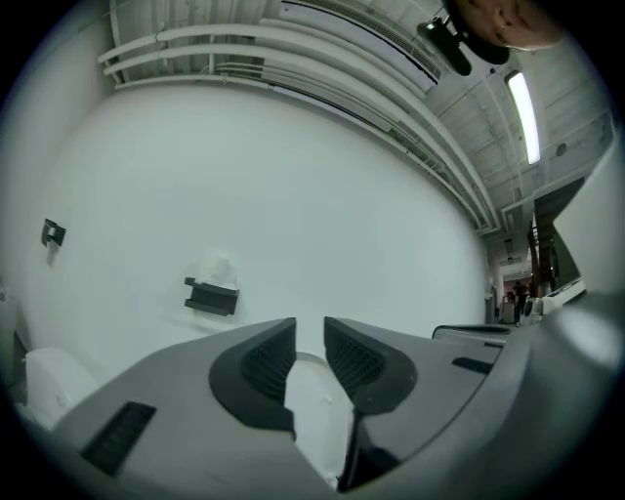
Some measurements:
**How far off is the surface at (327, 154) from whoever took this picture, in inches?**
34.1 inches

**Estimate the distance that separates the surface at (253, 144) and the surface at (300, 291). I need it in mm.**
818 millimeters

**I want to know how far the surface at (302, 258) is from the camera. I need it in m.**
0.627 meters

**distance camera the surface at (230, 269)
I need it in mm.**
498 millimeters

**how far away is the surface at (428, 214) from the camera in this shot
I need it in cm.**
116.2 centimeters

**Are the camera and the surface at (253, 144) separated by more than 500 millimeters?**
Yes

